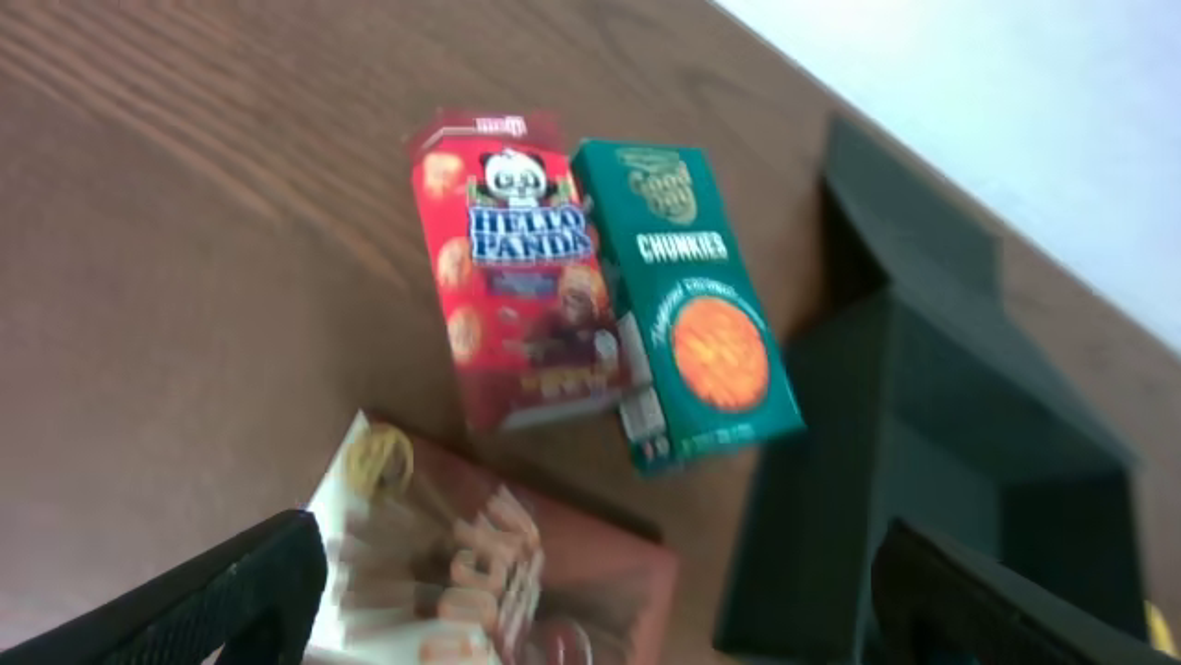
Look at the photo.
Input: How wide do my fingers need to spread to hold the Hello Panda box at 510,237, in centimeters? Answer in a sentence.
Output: The width across the Hello Panda box at 510,237 works out to 7.3 cm.
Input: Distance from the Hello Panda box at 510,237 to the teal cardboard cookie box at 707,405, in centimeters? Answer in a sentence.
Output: The straight-line distance between the teal cardboard cookie box at 707,405 and the Hello Panda box at 510,237 is 11.6 cm.
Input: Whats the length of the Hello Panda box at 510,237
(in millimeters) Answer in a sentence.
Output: Physically, the Hello Panda box at 510,237 is about 142 mm in length.
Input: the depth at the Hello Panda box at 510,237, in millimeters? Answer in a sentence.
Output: The distance between the lens and the Hello Panda box at 510,237 is 258 mm.
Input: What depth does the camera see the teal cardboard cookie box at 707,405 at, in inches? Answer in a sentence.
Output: The depth of the teal cardboard cookie box at 707,405 is 10.7 in.
